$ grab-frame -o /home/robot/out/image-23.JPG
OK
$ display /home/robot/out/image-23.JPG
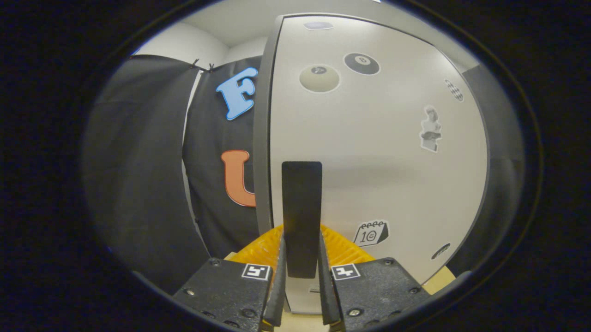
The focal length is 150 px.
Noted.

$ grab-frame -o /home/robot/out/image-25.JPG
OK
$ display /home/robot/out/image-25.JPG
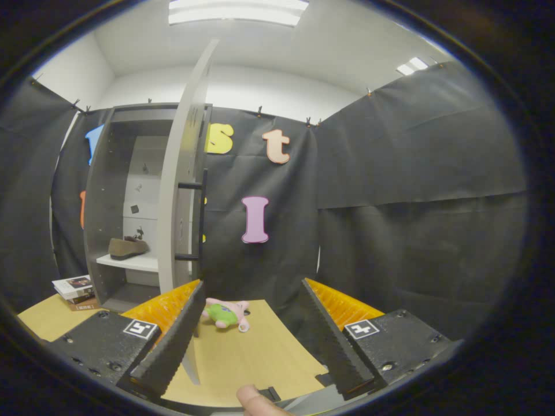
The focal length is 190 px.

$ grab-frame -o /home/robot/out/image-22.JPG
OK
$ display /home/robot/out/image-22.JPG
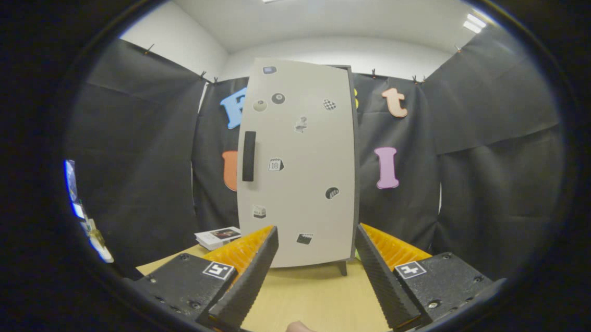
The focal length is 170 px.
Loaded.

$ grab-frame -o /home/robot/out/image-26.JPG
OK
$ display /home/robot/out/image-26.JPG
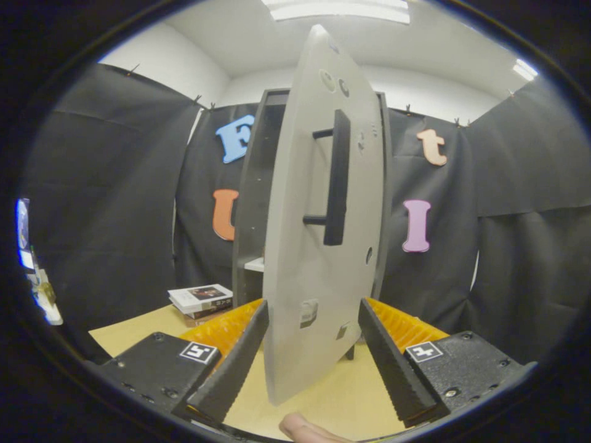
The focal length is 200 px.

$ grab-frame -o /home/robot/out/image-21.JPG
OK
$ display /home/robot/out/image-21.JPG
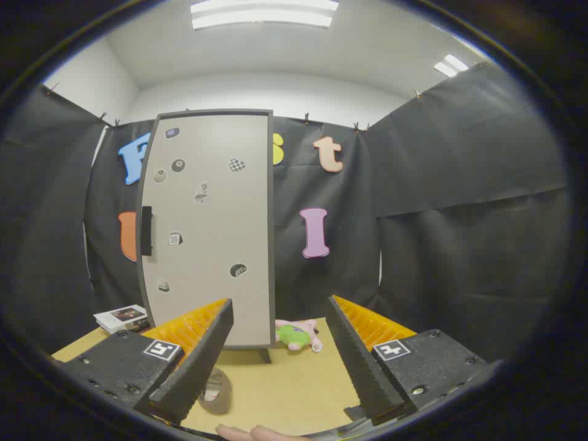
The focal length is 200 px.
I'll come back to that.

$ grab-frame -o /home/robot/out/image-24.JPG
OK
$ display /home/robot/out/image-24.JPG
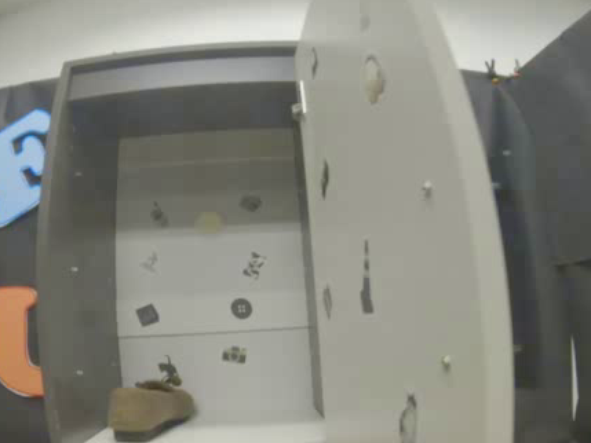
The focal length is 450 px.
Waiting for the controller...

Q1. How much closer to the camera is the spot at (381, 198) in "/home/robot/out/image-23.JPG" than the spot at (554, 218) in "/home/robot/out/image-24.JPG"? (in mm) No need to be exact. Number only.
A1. 1034

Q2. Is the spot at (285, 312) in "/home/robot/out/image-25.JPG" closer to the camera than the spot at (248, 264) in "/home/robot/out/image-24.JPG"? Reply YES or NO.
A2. NO

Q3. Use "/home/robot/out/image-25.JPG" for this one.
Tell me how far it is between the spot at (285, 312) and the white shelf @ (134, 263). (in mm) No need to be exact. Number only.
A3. 1120

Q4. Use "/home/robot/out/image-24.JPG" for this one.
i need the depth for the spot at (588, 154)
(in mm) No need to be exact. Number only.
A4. 1046

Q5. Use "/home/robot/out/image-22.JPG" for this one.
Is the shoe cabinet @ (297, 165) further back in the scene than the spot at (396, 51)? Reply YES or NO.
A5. NO

